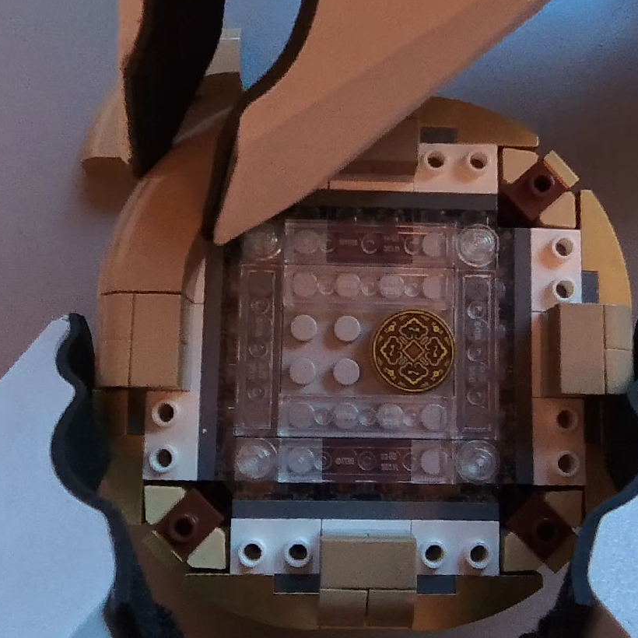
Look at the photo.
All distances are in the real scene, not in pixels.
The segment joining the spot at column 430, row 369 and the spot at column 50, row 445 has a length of six centimetres.
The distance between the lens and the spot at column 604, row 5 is eighteen centimetres.
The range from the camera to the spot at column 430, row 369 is eleven centimetres.
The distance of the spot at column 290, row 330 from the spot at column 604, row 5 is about fourteen centimetres.
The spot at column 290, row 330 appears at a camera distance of twelve centimetres.
